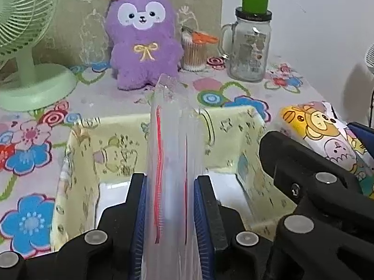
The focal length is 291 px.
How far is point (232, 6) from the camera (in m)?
0.636
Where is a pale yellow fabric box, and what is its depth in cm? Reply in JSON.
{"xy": [80, 169], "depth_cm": 26.7}
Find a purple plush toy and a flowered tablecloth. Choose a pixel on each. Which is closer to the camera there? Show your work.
Purple plush toy: at (141, 35), depth ≈ 52.4 cm
Flowered tablecloth: at (14, 155), depth ≈ 38.9 cm
Depths: 38.9 < 52.4
Answer: flowered tablecloth
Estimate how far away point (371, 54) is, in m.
0.632
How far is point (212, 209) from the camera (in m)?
0.089
